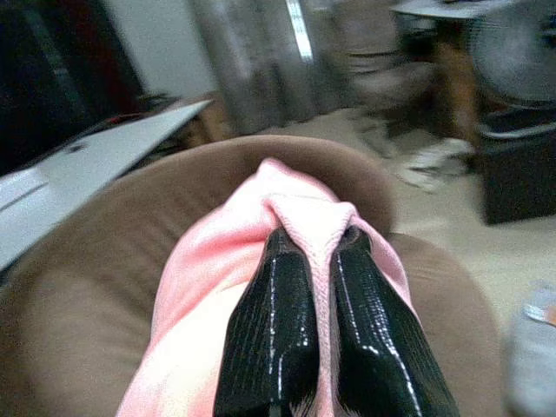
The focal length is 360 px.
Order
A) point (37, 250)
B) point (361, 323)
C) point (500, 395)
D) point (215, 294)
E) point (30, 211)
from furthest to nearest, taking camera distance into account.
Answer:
point (30, 211) → point (37, 250) → point (500, 395) → point (215, 294) → point (361, 323)

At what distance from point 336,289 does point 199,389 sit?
0.143 feet

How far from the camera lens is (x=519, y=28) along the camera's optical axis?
3.461 ft

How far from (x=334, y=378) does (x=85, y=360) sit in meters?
0.56

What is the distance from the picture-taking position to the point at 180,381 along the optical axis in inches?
3.59

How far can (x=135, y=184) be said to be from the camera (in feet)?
2.59

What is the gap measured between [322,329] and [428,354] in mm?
19

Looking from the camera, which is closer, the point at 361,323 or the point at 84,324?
the point at 361,323

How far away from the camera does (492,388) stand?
0.52 m

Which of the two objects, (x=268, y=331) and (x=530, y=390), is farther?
(x=530, y=390)

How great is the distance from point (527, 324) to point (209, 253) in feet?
2.26

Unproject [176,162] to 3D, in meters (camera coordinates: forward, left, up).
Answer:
(0.845, 0.243, 0.113)

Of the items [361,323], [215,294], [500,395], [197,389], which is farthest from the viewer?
[500,395]

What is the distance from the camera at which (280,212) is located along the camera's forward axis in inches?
3.71

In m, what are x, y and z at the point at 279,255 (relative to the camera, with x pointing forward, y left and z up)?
(0.074, 0.000, -0.010)

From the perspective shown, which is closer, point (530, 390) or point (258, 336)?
point (258, 336)

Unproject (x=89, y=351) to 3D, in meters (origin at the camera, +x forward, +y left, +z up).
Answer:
(0.526, 0.281, -0.209)

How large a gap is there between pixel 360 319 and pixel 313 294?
0.036 feet

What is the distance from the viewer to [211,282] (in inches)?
5.06

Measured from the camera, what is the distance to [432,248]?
32.18 inches

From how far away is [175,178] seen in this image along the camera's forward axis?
2.675 ft

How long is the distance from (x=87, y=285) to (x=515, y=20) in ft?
4.33

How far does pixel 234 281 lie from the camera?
123mm
